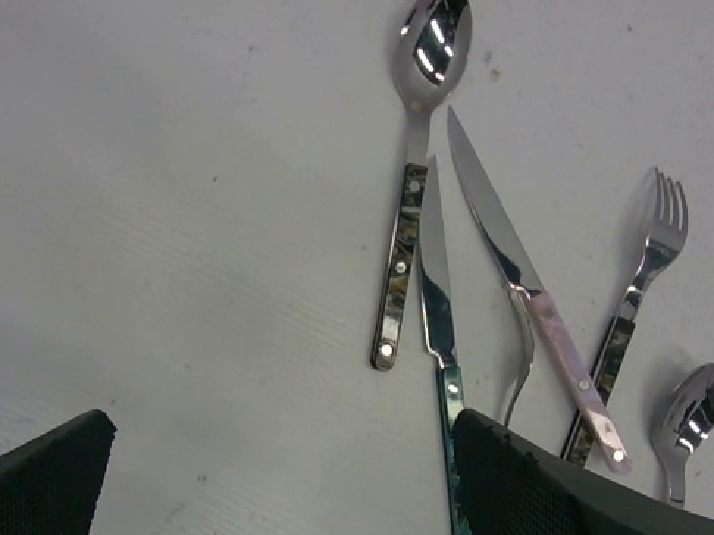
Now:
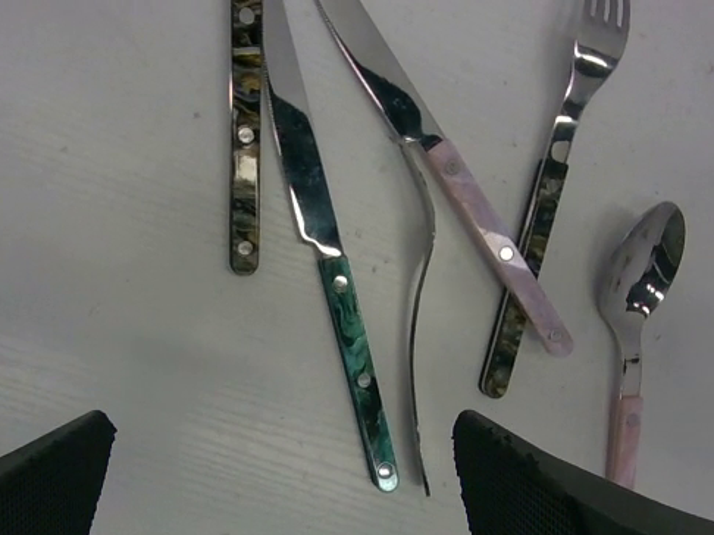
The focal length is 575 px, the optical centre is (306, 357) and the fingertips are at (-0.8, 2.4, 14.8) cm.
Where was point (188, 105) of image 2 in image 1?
[359, 239]
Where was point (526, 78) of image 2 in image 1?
[605, 256]
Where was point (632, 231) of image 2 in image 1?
[684, 382]
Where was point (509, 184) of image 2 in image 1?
[586, 332]
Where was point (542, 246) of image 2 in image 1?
[611, 383]
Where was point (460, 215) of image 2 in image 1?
[549, 349]
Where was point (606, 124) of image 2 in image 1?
[665, 297]
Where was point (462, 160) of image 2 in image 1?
[556, 309]
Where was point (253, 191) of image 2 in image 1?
[399, 309]
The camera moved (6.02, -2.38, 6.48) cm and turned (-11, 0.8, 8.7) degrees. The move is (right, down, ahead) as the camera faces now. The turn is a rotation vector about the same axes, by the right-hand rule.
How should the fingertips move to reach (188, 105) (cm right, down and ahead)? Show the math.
Same point in image 1: (359, 239)
Lens distortion: small
Corrected for the turn = (359, 239) rotated by (11, -0.8, -8.7) degrees = (326, 112)
Parallax in x = 326 - 188 = 138 px
Pixels from centre = 326 - 306 = 20 px
Depth = (focal length * move right - pixels from centre * move ahead) / parallax = (575 * 6.02 - 20 * 6.48) / 138 = (3461.5 - 129.6) / 138 = 3331.9 / 138 = 24.1 cm
Right of the camera = (x - centre x) * depth / focal length = (188 - 306) * 24.1 / 575 = -4.9 cm
Down from the camera = (y - centre y) * depth / focal length = (105 - 357) * 24.1 / 575 = -10.6 cm
Offset = (right, down, depth) - fingertips = (-4.9, -10.6, 24.1) - (-0.8, 2.4, 14.8) = (-4.1, -13.0, 9.3) cm
Is that point where the fingertips would close? no
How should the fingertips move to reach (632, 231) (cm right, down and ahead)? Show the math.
Same point in image 1: (684, 382)
Lens distortion: small
Corrected for the turn = (684, 382) rotated by (11, -0.8, -8.7) degrees = (671, 214)
Parallax in x = 671 - 632 = 39 px
Pixels from centre = 671 - 306 = 365 px
Depth = (focal length * move right - pixels from centre * move ahead) / parallax = (575 * 6.02 - 365 * 6.48) / 39 = (3461.5 - 2365.2) / 39 = 1096.3 / 39 = 28.1 cm
Right of the camera ~ 16.1 cm
Down from the camera ~ -6.2 cm
Offset = (right, down, depth) - fingertips = (16.1, -6.2, 28.1) - (-0.8, 2.4, 14.8) = (16.9, -8.6, 13.3) cm
Is that point where the fingertips would close? no
